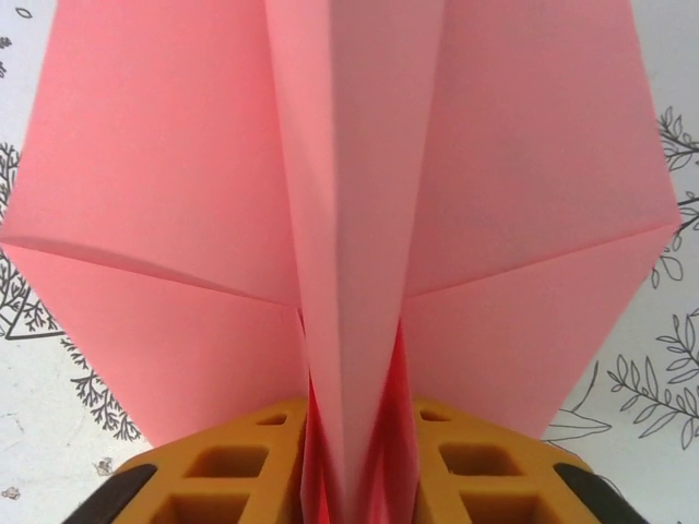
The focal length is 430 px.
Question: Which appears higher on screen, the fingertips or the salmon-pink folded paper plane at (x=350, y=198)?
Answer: the salmon-pink folded paper plane at (x=350, y=198)

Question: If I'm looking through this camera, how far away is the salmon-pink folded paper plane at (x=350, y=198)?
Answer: 0.063 metres

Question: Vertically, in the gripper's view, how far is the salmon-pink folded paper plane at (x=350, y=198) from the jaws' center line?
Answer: up 0.052 metres

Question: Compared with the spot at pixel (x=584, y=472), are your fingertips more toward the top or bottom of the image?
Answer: top

